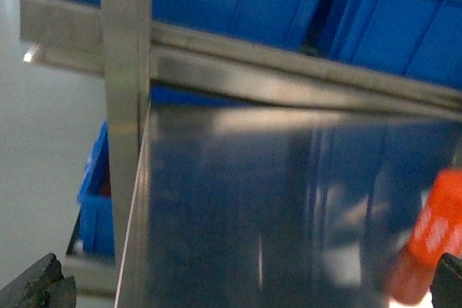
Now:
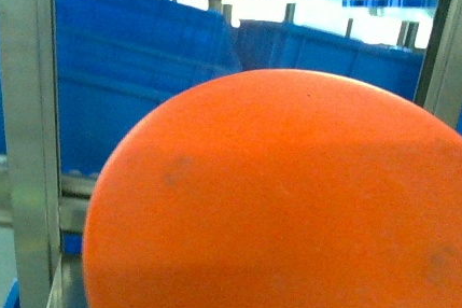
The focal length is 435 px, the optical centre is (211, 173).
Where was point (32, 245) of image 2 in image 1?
[123, 91]
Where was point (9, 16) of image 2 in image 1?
out of view
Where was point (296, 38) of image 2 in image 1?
out of view
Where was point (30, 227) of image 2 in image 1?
[121, 72]
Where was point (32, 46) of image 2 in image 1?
out of view
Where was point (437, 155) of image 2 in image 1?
out of view
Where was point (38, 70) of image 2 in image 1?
out of view
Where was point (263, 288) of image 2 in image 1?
out of view
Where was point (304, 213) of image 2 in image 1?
out of view
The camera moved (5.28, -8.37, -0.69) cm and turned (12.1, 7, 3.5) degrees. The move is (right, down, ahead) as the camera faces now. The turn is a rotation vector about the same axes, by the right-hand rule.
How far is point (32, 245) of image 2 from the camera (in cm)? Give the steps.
Match in image 1: (123, 91)
Lens distortion: small
With the camera's turn undone = (123, 91) rotated by (-12.1, -7, -3.5) degrees = (66, 190)
Parallax in y = 190 − 245 = -55 px
Pixels from centre = 190 − 173 = 17 px
Depth = (focal length × move down − pixels from centre × move ahead) / parallax = (435 × (-8.37) − 17 × (-0.69)) / (-55) = (-3640.95 − (-11.73)) / (-55) = -3629.22 / (-55) = 66.0 cm
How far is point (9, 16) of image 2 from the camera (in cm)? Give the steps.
Match in image 1: out of view, so can't triangulate
Depth ≈ 52.2 cm
